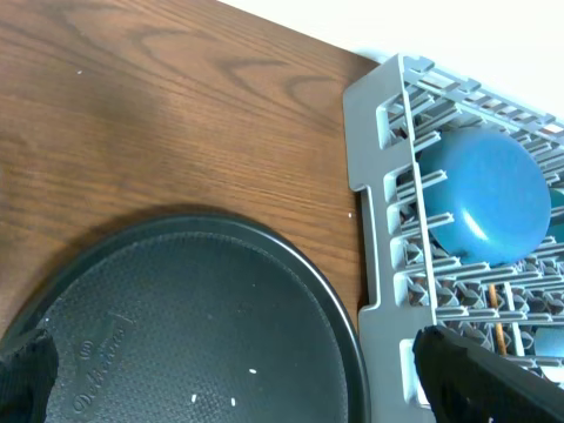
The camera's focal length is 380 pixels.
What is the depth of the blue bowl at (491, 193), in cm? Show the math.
Real span ≈ 17.4 cm
Edge pixels: (477, 129), (496, 264)
Span in the image = √((496 - 477)² + (264 - 129)²) = 136 px
Distance = focal length · real span / span in the image = 380 · 17.4 / 136 = 48.6 cm
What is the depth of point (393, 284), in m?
0.42
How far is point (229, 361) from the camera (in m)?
0.37
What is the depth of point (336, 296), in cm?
42.7
